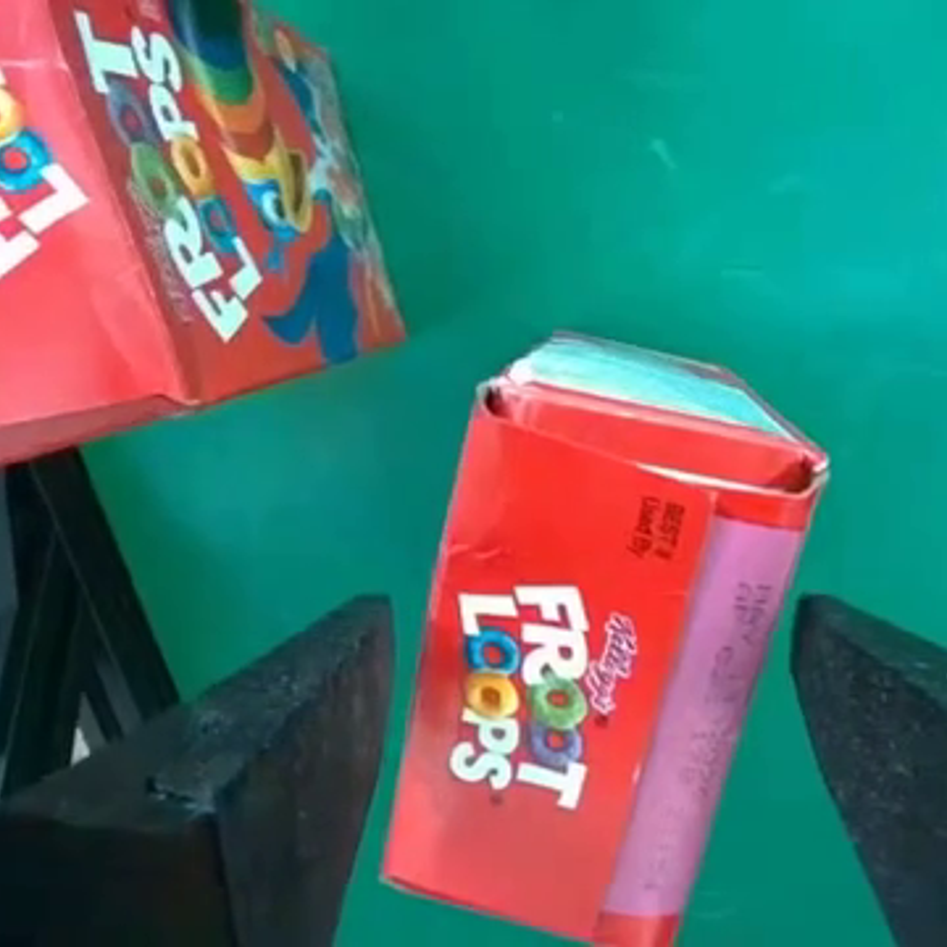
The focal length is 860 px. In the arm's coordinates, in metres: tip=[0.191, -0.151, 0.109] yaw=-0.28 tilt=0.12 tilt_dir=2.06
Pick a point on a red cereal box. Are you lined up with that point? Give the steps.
Red cereal box: pixel (643, 482)
Spot straight below the gripper: (596, 630)
Error right in the image ≈ 0.005 m
Error up in the image ≈ 0.021 m
Image right, in the arm's axes = (cos(yaw), sin(yaw)) = (cos(-0.28), sin(-0.28)) = (0.961, -0.276)
Image up, in the arm's axes = (-sin(yaw), cos(yaw)) = (0.276, 0.961)
Move = error right × image right + error up × image up = 0.005 × (0.961, -0.276) + 0.021 × (0.276, 0.961) = (0.011, 0.019) m
New position = tip + move = (0.191, -0.151) + (0.011, 0.019) = (0.202, -0.132) m
Distance to move = √(0.011² + 0.019²) = 0.022 m
Lined up (within 0.02 m)? 0.022 ≥ 0.02, so no
